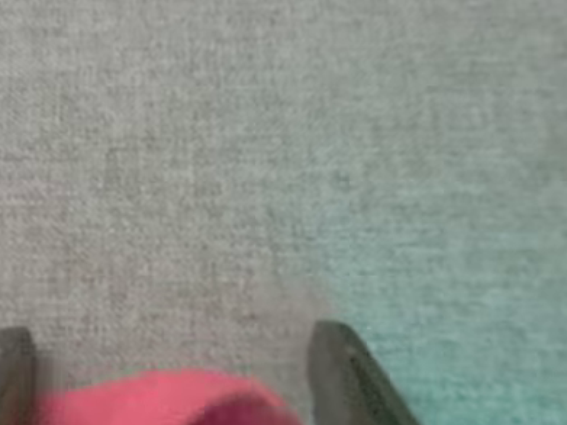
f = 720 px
Now find how far the surface at column 376, row 144 is from the surface at column 51, row 373. [centimetres]

6 cm

From where this photo was taken, how far away is the surface at column 132, row 138? [centimetres]

12 cm

Give the depth of the surface at column 367, row 374 relative to the camera. [centimetres]

9 cm

